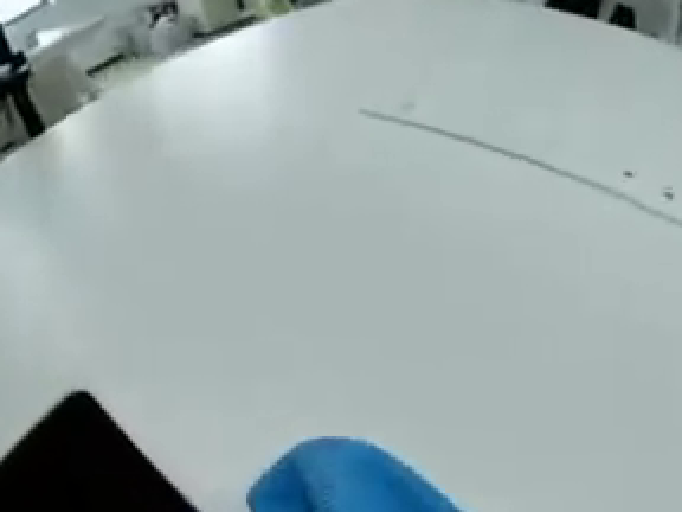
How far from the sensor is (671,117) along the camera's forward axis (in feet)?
1.430

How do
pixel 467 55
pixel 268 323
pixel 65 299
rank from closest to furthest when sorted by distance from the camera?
pixel 268 323 → pixel 65 299 → pixel 467 55

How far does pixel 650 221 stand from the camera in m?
0.295

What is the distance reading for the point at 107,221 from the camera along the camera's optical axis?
37.3 centimetres

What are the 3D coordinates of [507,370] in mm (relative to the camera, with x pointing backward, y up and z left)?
(-215, -50, -77)

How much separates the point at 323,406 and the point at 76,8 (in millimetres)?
5085

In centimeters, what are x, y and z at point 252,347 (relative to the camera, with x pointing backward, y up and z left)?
(-24.6, -4.5, 4.5)

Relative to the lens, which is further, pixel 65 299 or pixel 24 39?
pixel 24 39

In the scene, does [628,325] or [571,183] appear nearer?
[628,325]

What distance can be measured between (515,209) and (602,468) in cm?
18.1

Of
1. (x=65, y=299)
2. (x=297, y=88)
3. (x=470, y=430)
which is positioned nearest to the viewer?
(x=470, y=430)

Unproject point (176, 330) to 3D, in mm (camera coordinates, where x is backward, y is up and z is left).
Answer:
(-263, -38, 91)

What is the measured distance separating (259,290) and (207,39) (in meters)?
4.633

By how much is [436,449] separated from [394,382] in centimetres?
3.9

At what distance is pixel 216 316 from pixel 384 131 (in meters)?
0.227

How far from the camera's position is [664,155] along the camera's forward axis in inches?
14.49

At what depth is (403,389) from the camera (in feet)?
0.701

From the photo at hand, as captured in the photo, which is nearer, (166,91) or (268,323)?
(268,323)

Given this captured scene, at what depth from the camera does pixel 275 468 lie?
0.126 meters

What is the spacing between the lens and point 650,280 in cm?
25.2

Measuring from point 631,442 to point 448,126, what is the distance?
303 millimetres

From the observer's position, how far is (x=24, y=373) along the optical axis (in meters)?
0.259

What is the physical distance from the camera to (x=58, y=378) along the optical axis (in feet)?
0.822
